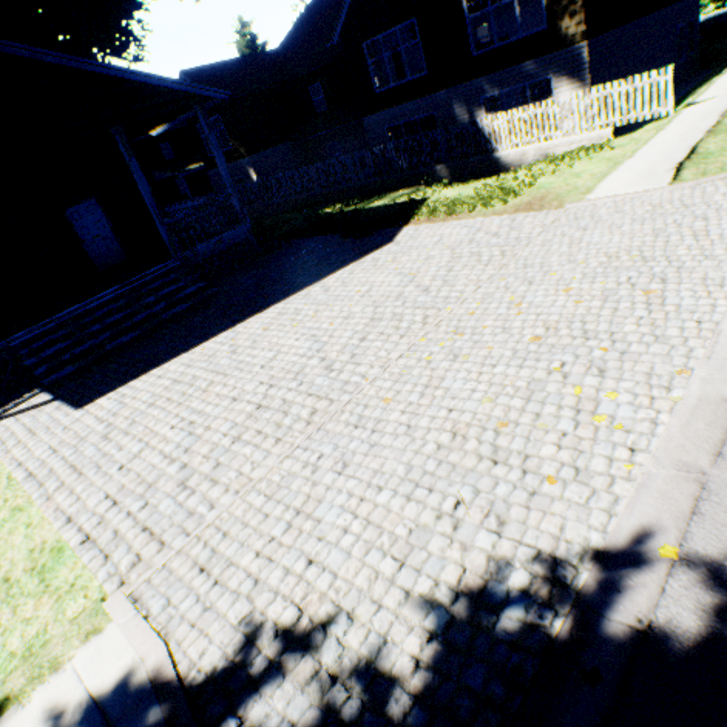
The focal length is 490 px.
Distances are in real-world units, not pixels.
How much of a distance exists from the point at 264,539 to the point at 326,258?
9157 mm

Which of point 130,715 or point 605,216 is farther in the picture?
point 605,216

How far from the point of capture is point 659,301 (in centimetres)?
585

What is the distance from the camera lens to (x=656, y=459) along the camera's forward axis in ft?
12.9

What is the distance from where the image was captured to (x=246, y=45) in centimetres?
5003

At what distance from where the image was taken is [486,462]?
4366 millimetres

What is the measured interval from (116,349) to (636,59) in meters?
22.5

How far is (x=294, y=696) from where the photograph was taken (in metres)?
3.07

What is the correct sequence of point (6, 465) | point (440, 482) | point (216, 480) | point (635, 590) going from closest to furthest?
point (635, 590)
point (440, 482)
point (216, 480)
point (6, 465)

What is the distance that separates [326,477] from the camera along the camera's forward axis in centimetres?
485

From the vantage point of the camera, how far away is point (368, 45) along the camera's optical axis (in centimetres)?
2310

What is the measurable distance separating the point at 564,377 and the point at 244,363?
4978mm

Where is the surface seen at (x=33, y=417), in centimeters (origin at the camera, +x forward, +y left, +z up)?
(885, 617, -100)

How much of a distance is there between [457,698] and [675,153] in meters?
11.8

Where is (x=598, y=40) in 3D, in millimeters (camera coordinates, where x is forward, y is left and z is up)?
(17458, -8065, 11196)

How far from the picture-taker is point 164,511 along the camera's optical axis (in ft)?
17.0

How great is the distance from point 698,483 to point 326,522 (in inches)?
110

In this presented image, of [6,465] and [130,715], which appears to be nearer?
[130,715]

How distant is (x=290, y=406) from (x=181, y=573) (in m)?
2.52

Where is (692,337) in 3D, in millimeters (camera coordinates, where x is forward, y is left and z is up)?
(5112, -3239, 267)

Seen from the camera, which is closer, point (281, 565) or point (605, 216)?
point (281, 565)

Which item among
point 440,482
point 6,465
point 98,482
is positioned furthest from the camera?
point 6,465

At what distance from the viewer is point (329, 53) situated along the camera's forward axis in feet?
93.9
